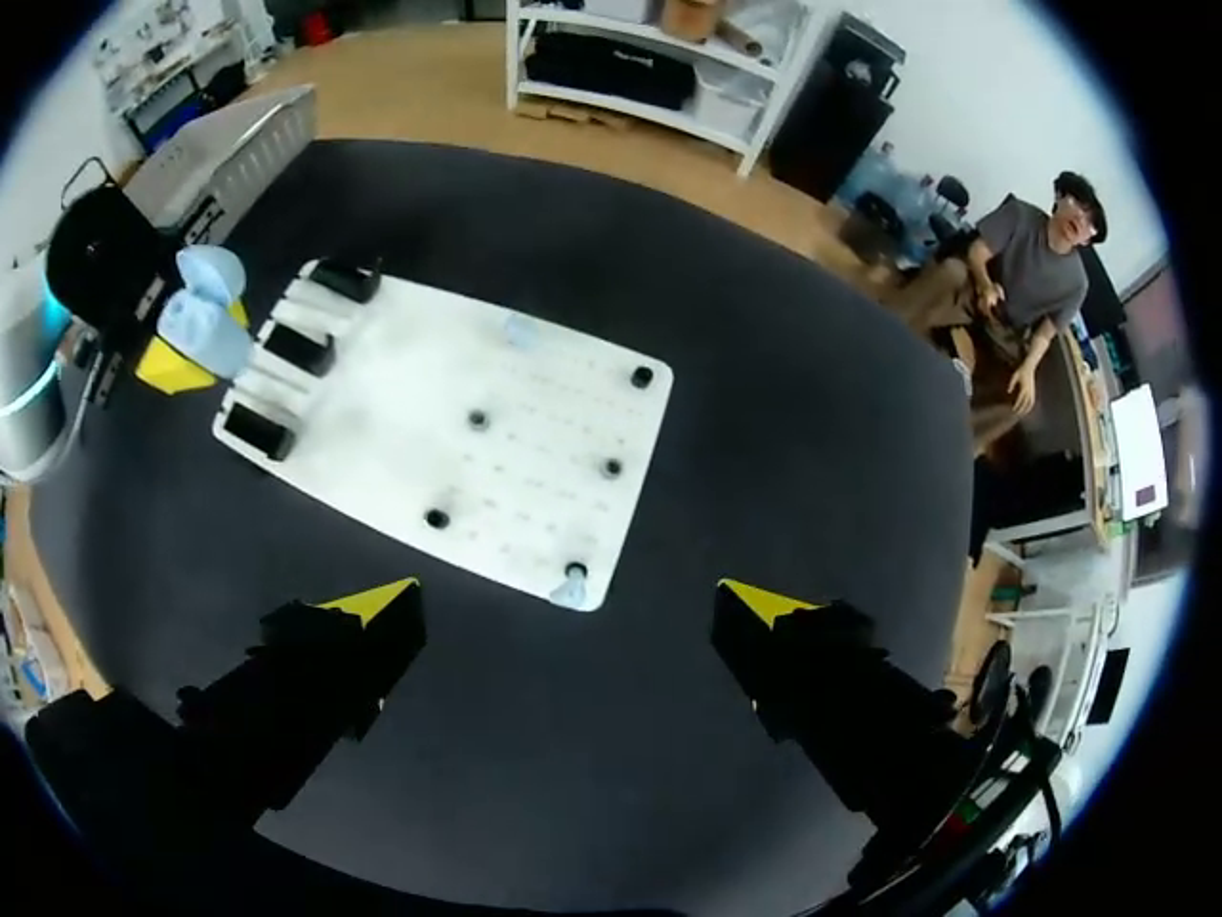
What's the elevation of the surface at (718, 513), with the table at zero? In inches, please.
0.0

